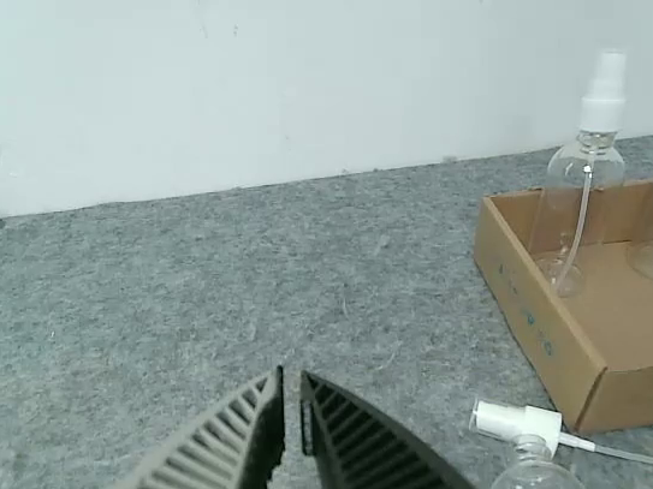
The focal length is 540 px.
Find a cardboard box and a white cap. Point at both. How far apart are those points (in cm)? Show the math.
Cardboard box: pixel (625, 353), depth ~ 39.1 cm
White cap: pixel (604, 99), depth ~ 31.7 cm
Difference across the image ~ 16.5 cm
Depth difference = 39.1 - 31.7 = 7.4 cm
Straight-line distance = sqrt(difference across the image**2 + depth difference**2) = sqrt(16.5**2 + 7.4**2) = 18.1 cm
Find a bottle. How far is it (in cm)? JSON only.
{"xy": [562, 237], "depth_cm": 42.8}
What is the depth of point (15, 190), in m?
0.582
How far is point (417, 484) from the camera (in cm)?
9.2
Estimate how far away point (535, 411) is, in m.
0.327
